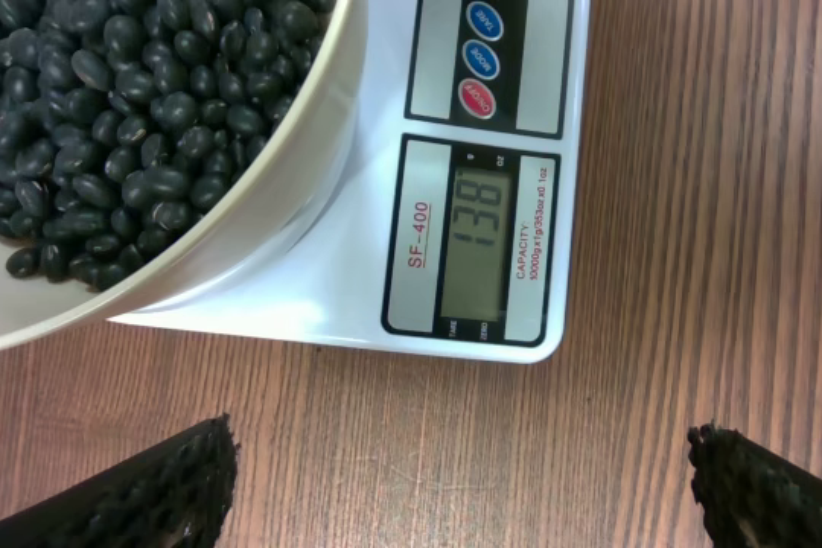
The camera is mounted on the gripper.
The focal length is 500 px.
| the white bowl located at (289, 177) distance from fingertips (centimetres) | 7 |
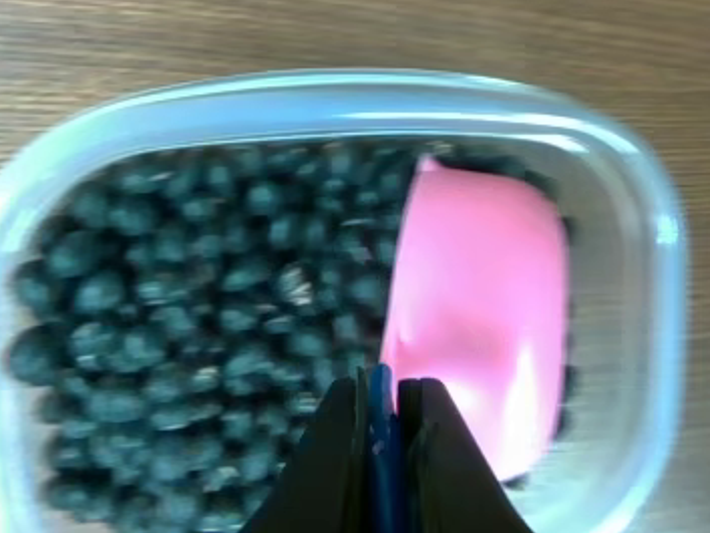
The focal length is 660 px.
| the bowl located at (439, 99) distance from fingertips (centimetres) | 7 |
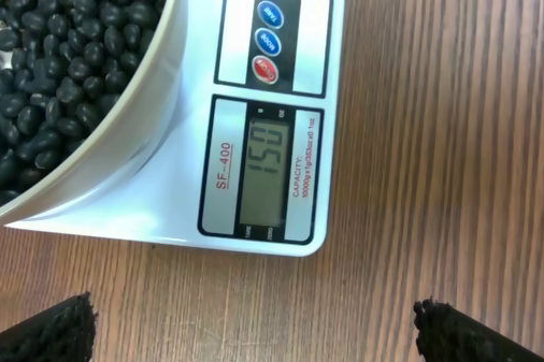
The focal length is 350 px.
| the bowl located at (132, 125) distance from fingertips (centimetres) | 7 |
